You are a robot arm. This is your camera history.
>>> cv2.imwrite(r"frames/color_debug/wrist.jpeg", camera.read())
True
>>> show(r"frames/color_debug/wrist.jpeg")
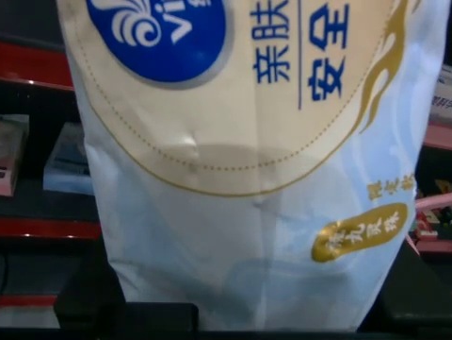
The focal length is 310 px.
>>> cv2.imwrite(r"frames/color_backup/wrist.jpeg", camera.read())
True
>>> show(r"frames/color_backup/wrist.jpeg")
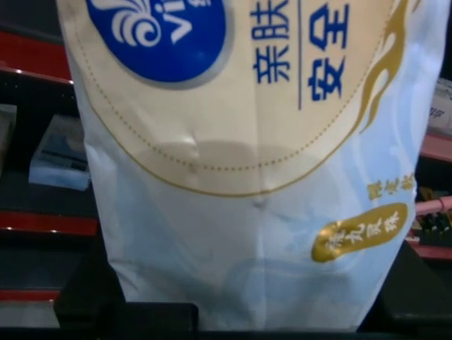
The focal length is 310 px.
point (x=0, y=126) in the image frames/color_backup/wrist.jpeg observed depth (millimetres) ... 656
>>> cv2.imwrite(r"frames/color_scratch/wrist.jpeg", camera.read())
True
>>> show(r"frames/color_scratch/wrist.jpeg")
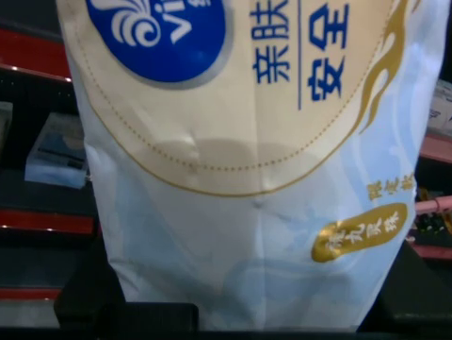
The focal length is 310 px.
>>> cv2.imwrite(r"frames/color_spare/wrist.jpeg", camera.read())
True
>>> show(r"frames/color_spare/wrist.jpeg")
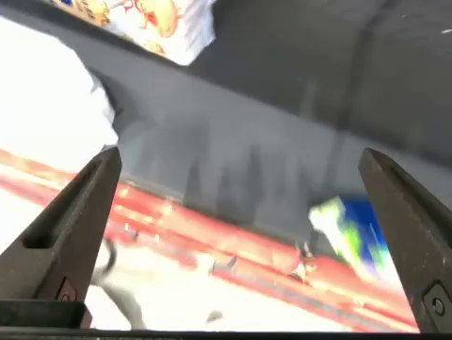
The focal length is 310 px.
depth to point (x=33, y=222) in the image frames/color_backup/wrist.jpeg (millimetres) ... 634
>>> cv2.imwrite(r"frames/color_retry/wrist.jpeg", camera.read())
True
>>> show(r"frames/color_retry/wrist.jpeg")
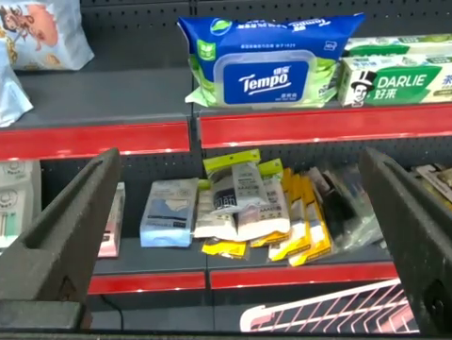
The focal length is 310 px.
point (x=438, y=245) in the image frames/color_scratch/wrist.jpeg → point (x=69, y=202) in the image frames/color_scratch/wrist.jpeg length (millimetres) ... 1061
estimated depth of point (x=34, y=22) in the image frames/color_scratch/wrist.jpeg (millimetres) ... 326
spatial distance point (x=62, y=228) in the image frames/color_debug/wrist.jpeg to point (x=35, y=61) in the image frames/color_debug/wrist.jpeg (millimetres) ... 424
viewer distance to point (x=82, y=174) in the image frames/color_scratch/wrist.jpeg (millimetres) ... 656
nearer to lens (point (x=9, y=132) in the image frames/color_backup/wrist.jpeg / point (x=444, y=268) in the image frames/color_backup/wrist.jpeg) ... point (x=9, y=132) in the image frames/color_backup/wrist.jpeg
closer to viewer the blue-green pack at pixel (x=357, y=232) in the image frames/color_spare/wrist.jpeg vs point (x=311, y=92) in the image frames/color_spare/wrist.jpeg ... blue-green pack at pixel (x=357, y=232) in the image frames/color_spare/wrist.jpeg
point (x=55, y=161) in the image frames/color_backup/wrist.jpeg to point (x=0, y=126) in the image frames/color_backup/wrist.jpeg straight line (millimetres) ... 146
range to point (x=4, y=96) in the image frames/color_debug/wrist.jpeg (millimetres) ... 727
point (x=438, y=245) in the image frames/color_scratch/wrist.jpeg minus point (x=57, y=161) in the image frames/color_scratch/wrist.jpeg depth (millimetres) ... 348
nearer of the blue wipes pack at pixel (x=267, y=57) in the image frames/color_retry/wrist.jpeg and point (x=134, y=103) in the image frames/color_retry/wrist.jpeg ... blue wipes pack at pixel (x=267, y=57) in the image frames/color_retry/wrist.jpeg
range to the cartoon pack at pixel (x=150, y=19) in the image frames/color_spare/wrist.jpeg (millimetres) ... 290
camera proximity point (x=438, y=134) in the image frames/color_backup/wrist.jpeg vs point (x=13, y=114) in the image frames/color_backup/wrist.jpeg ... point (x=438, y=134) in the image frames/color_backup/wrist.jpeg
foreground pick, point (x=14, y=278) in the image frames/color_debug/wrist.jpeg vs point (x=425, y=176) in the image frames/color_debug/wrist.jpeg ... point (x=14, y=278) in the image frames/color_debug/wrist.jpeg
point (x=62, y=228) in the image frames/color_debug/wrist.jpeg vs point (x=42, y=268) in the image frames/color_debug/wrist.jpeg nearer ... point (x=62, y=228) in the image frames/color_debug/wrist.jpeg
